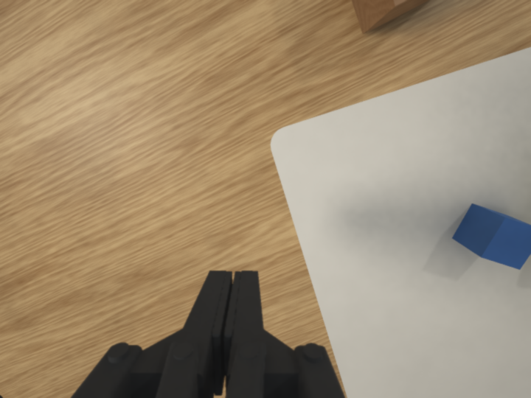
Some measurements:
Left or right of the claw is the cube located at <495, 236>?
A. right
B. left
A. right
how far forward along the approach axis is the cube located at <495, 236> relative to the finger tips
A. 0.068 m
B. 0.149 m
A. 0.068 m
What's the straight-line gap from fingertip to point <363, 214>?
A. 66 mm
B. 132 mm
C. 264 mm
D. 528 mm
B. 132 mm
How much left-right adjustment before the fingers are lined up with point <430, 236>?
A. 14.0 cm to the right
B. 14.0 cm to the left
A. 14.0 cm to the right
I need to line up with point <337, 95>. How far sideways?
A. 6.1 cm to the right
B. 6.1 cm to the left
A. 6.1 cm to the right
